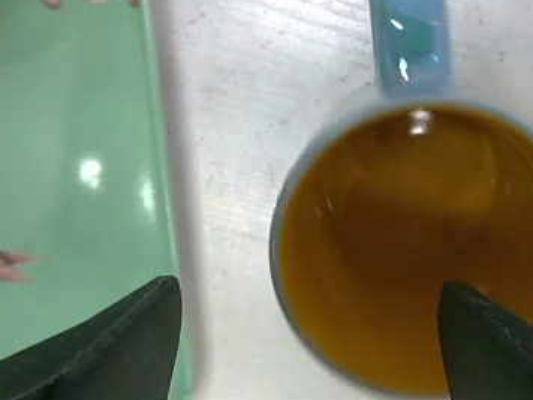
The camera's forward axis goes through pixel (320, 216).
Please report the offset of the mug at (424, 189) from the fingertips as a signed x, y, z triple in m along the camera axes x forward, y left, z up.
0.097, -0.046, 0.030

